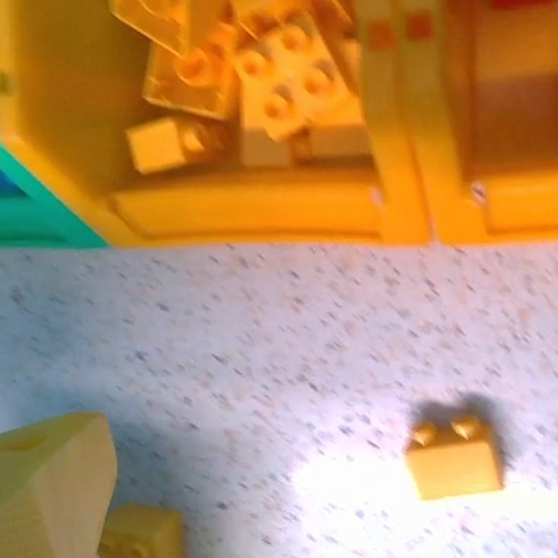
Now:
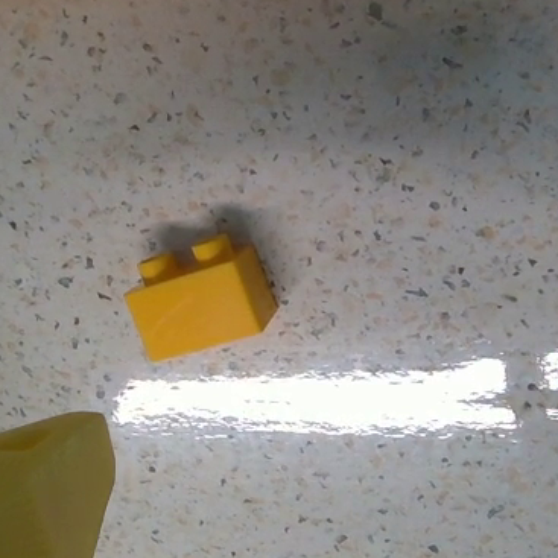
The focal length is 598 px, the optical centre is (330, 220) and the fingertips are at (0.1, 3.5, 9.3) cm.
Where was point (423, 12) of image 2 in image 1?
out of view
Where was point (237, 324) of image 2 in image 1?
[486, 484]
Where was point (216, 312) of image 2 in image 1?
[470, 474]
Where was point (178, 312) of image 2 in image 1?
[442, 470]
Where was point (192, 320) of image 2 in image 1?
[452, 476]
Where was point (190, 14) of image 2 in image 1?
[462, 265]
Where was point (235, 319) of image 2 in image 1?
[484, 480]
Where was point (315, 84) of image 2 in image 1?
[548, 321]
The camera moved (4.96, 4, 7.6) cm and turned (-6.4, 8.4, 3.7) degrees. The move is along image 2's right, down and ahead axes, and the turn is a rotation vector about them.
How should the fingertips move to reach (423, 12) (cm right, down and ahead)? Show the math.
Match in image 1: out of view, so can't triangulate
Estimated depth ≈ 13.5 cm
Right of the camera = (x − centre x) × depth / focal length = (423 − 330) × 13.5 / 598 = 2.1 cm
Down from the camera = (y − centre y) × depth / focal length = (12 − 220) × 13.5 / 598 = -4.7 cm
From the fingertips = (right, down, depth) − fingertips = (2.1, -4.7, 13.5) − (0.1, 3.5, 9.3) = (2.0, -8.2, 4.2) cm
Is that point where the fingertips would close? no
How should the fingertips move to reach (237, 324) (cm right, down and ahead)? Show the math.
Match in image 1: (486, 484)
Lens distortion: small
Corrected for the turn = (486, 484) rotated by (6.4, -8.4, -3.7) degrees = (404, 395)
Parallax in x = 404 − 237 = 167 px
Pixels from centre = 404 − 330 = 74 px
Depth = (focal length × move right − pixels from centre × move ahead) / parallax = (598 × 4.96 − 74 × 7.6) / 167 = (2966.08 − 562.4) / 167 = 2403.68 / 167 = 14.4 cm
Right of the camera = (x − centre x) × depth / focal length = (237 − 330) × 14.4 / 598 = -2.2 cm
Down from the camera = (y − centre y) × depth / focal length = (324 − 220) × 14.4 / 598 = 2.5 cm
From the fingertips = (right, down, depth) − fingertips = (-2.2, 2.5, 14.4) − (0.1, 3.5, 9.3) = (-2.3, -1.0, 5.1) cm
Is that point where the fingertips would close? no
